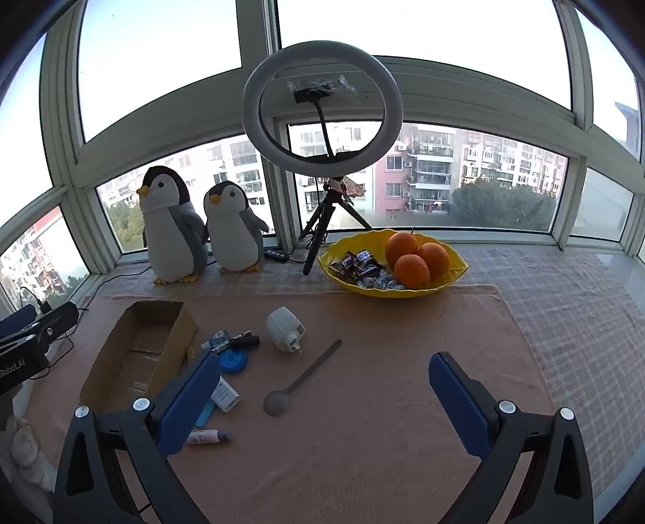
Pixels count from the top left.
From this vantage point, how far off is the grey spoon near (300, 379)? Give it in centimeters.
34.5 cm

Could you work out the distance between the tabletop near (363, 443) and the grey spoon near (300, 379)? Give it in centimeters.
13.3 cm

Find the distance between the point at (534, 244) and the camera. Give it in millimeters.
576 mm

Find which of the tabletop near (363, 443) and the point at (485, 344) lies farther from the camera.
the point at (485, 344)

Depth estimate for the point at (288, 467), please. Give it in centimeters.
24.1 cm

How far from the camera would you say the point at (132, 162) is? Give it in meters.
0.461 m

